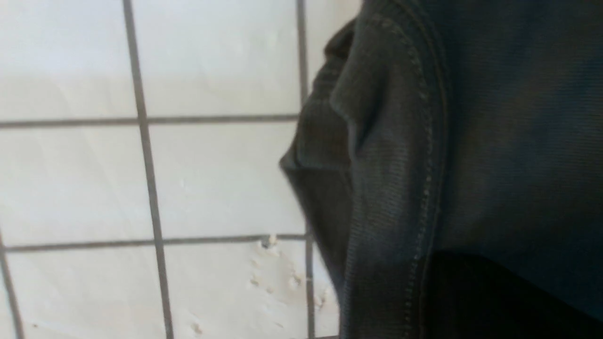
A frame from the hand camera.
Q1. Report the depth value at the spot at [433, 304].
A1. 9 cm

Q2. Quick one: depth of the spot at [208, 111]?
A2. 13 cm

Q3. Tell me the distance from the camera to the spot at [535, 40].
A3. 11 cm

